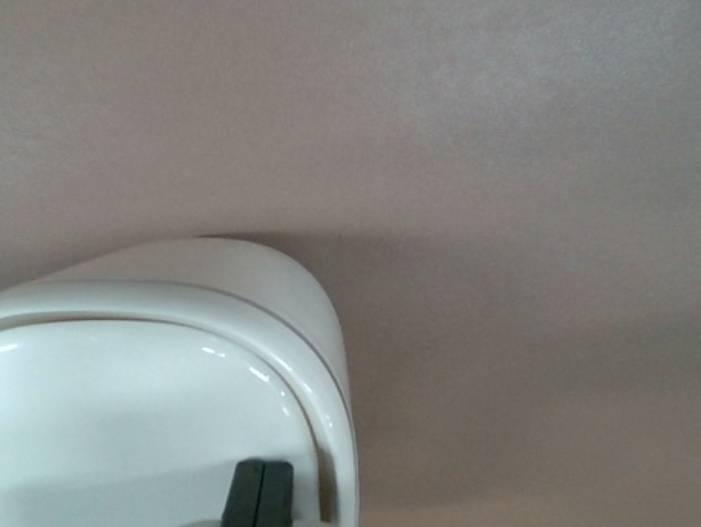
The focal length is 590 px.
Need depth of the point at [16, 135] from the camera. Tell me briefly.
About 0.263m.
So how far away from us is the trash can located at [117, 431] in this picture? Tell me briefly.
Maybe 0.143m.
What's the camera depth reading for the point at [225, 222]? Answer in a sentence.
I'd say 0.271m.
